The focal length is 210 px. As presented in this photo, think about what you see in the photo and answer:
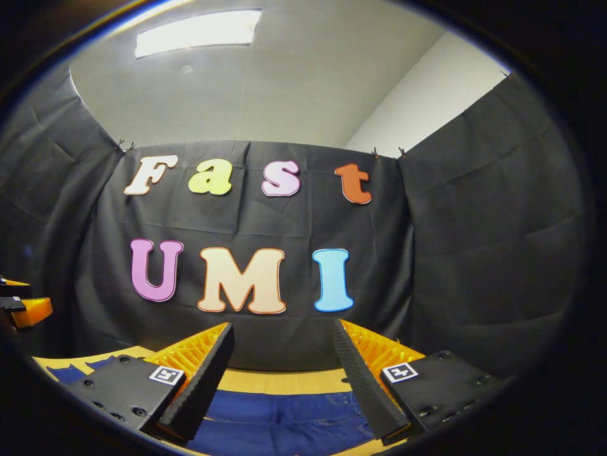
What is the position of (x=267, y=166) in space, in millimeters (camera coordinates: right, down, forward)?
(-173, -341, 939)

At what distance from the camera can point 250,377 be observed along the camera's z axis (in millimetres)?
600

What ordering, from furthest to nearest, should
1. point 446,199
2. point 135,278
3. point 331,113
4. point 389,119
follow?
1. point 331,113
2. point 389,119
3. point 446,199
4. point 135,278

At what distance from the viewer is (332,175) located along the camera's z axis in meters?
1.003

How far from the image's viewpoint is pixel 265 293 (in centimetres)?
73.5

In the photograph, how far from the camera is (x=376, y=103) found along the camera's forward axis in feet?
5.725

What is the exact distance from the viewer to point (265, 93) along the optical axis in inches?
65.84

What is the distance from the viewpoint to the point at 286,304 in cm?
73.2

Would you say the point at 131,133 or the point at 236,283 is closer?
the point at 236,283

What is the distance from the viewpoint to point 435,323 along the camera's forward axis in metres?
0.696

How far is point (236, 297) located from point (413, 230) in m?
0.927

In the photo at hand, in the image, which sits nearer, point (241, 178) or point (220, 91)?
point (241, 178)

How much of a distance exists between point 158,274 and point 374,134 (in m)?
2.144

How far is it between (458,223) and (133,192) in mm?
1529

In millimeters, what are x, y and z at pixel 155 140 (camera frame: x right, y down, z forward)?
(-2106, -1478, 2098)

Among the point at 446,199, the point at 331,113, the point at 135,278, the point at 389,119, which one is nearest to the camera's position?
the point at 135,278

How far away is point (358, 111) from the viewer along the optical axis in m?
1.911

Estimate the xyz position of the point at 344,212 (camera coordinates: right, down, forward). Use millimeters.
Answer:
(194, -82, 924)

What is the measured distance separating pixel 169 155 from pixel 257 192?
0.560 meters

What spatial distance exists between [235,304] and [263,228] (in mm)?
367

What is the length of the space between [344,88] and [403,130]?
2.809 feet

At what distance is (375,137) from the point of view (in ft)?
5.698

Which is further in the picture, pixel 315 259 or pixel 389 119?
pixel 389 119
